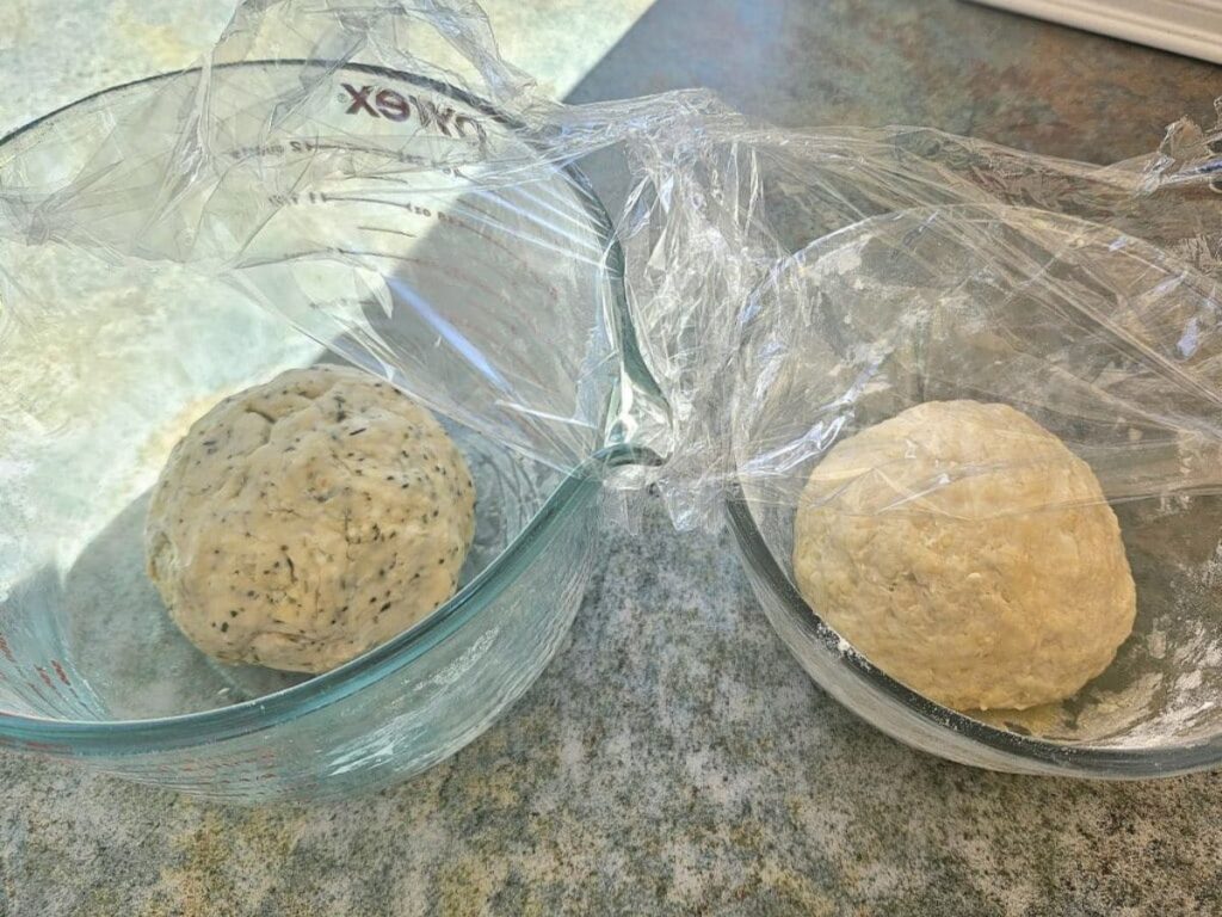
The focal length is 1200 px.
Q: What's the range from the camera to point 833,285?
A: Roughly 42.2 cm from the viewpoint.
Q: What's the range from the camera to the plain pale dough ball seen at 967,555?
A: Roughly 37.5 cm from the viewpoint.
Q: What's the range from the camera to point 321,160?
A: Roughly 38.8 cm from the viewpoint.
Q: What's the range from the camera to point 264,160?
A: Roughly 38.0 cm from the viewpoint.
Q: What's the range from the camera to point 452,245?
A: Roughly 44.1 cm from the viewpoint.
